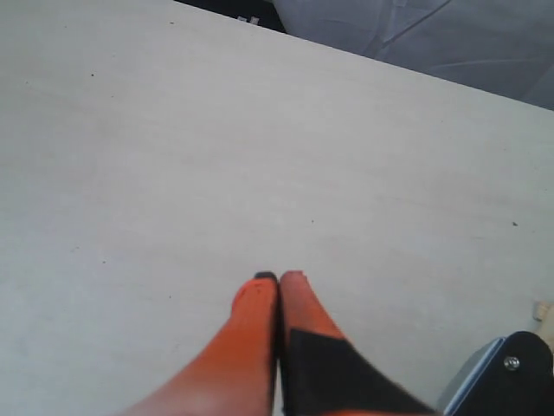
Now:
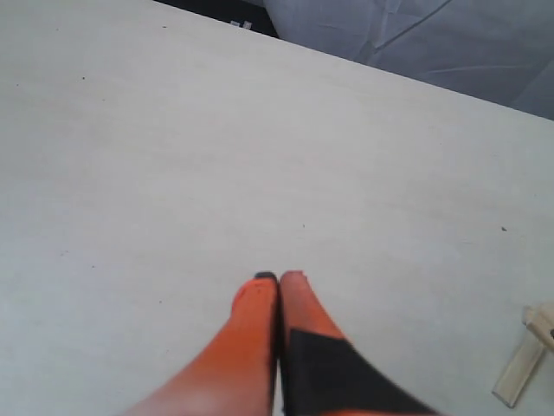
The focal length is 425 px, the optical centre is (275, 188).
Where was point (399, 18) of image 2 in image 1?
[407, 12]
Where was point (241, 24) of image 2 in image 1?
[249, 20]
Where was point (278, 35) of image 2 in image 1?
[285, 31]
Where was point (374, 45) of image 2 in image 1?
[382, 39]
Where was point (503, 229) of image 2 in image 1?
[514, 224]
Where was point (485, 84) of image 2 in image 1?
[495, 78]
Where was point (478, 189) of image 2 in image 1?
[487, 184]
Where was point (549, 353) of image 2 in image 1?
out of view
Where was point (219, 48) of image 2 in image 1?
[226, 44]
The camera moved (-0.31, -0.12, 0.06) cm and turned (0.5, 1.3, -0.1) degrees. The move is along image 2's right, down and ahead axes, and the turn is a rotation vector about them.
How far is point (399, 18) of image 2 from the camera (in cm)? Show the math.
Same point in image 1: (407, 12)
Lens distortion: small
With the camera's turn undone = (407, 12) rotated by (-0.5, -1.3, 0.1) degrees = (396, 18)
Parallax in x = 396 − 399 = -3 px, too small to triangulate
Depth ≈ 66.0 cm
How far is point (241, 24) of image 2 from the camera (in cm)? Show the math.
Same point in image 1: (249, 20)
Lens distortion: small
With the camera's turn undone = (249, 20) rotated by (-0.5, -1.3, 0.1) degrees = (240, 24)
Parallax in x = 240 − 241 = -1 px, too small to triangulate
Depth ≈ 74.5 cm
